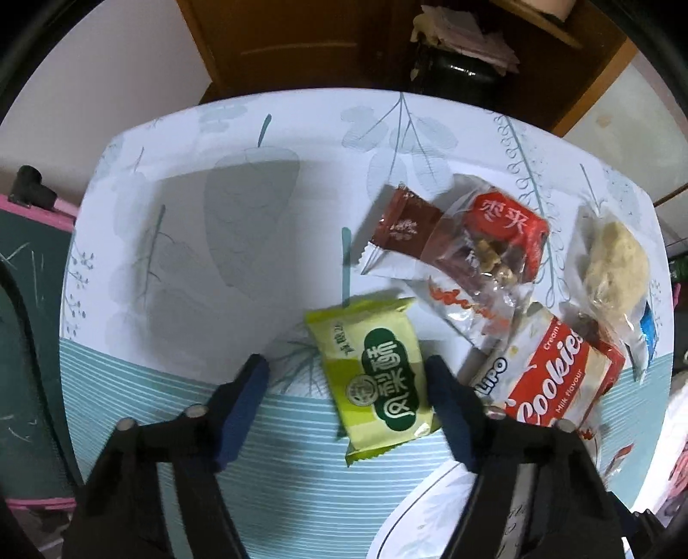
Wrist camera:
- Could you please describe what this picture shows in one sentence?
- A black two-fingered gripper is positioned around a green snack packet on a covered table, with several other packaged snacks to the right.
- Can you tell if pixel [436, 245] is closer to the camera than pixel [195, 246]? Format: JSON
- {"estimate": true}
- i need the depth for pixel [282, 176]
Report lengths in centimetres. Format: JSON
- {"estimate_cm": 13.5}
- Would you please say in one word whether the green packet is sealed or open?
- Sealed
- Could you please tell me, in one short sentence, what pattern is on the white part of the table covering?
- It has a pattern of leaves and plant stems.
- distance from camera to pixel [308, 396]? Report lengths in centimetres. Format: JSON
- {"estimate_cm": 11.6}
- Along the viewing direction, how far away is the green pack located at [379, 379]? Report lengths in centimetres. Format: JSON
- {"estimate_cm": 10.1}
